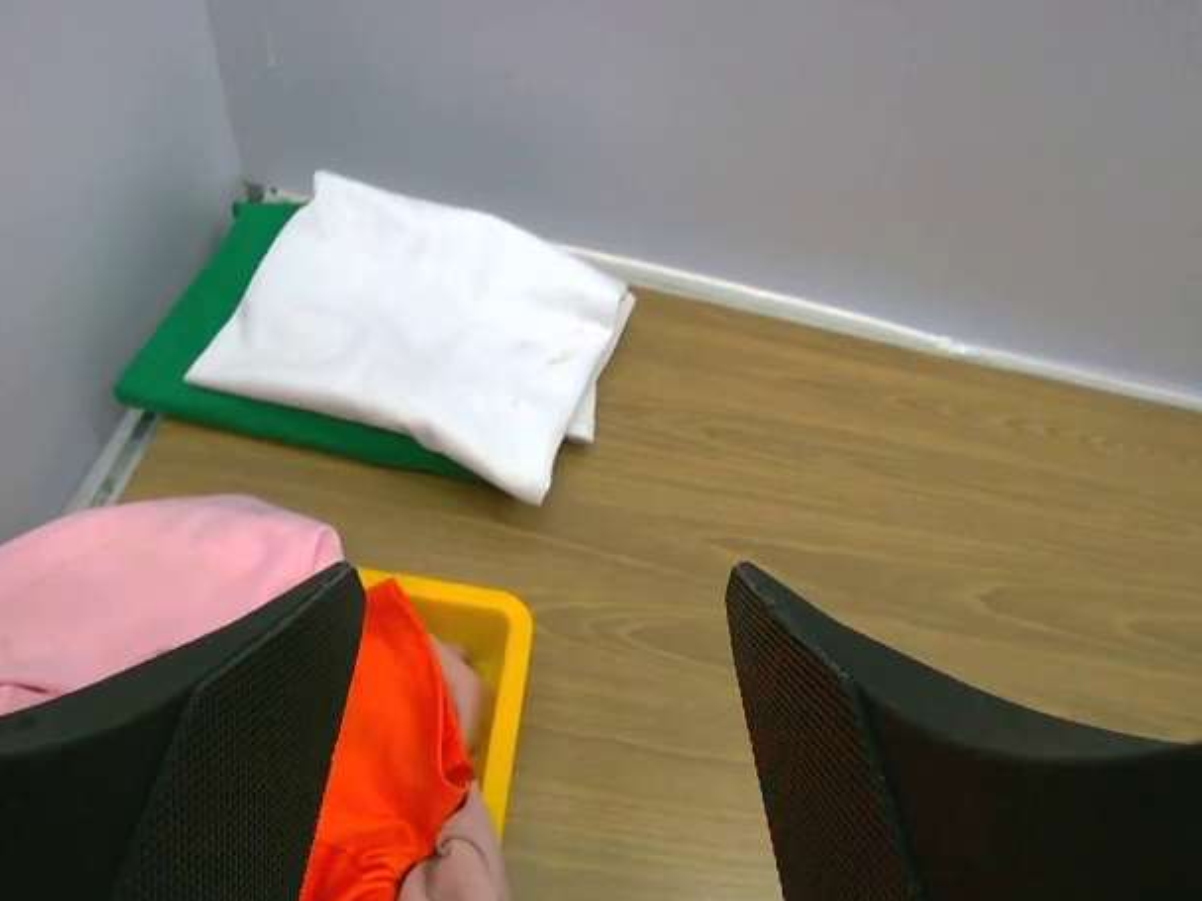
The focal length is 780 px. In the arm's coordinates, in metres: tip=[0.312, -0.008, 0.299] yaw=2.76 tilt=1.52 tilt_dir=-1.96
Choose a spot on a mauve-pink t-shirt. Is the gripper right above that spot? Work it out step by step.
Mauve-pink t-shirt: pixel (454, 892)
Spot straight below the gripper: (470, 832)
Gap right in the image: about -0.005 m
Gap up in the image: about -0.022 m
Image right, in the arm's axes = (cos(yaw), sin(yaw)) = (cos(2.76), sin(2.76)) = (-0.928, 0.372)
Image up, in the arm's axes = (-sin(yaw), cos(yaw)) = (-0.372, -0.928)
Move = gap right * image right + gap up * image up = -0.005 * (-0.928, 0.372) + (-0.022) * (-0.372, -0.928) = (0.013, 0.019) m
New position = tip + move = (0.312, -0.008) + (0.013, 0.019) = (0.325, 0.011) m
Distance to move = sqrt(0.013^2 + 0.019^2) = 0.023 m
Lined up (within 0.02 m)? 0.023 >= 0.02, so no
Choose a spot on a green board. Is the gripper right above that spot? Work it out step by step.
Green board: pixel (199, 341)
Spot straight below the gripper: (470, 832)
Gap right in the image: about -0.197 m
Gap up in the image: about 0.297 m
Image right, in the arm's axes = (cos(yaw), sin(yaw)) = (cos(2.76), sin(2.76)) = (-0.928, 0.372)
Image up, in the arm's axes = (-sin(yaw), cos(yaw)) = (-0.372, -0.928)
Move = gap right * image right + gap up * image up = -0.197 * (-0.928, 0.372) + 0.297 * (-0.372, -0.928) = (0.072, -0.349) m
New position = tip + move = (0.312, -0.008) + (0.072, -0.349) = (0.384, -0.357) m
Distance to move = sqrt(0.072^2 + (-0.349)^2) = 0.356 m
Lined up (within 0.02 m)? 0.356 >= 0.02, so no
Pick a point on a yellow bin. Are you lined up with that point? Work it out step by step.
Yellow bin: pixel (494, 674)
Spot straight below the gripper: (470, 832)
Gap right in the image: about 0.008 m
Gap up in the image: about 0.087 m
Image right, in the arm's axes = (cos(yaw), sin(yaw)) = (cos(2.76), sin(2.76)) = (-0.928, 0.372)
Image up, in the arm's axes = (-sin(yaw), cos(yaw)) = (-0.372, -0.928)
Move = gap right * image right + gap up * image up = 0.008 * (-0.928, 0.372) + 0.087 * (-0.372, -0.928) = (-0.040, -0.078) m
New position = tip + move = (0.312, -0.008) + (-0.040, -0.078) = (0.272, -0.086) m
Distance to move = sqrt((-0.040)^2 + (-0.078)^2) = 0.088 m
Lined up (within 0.02 m)? 0.088 >= 0.02, so no
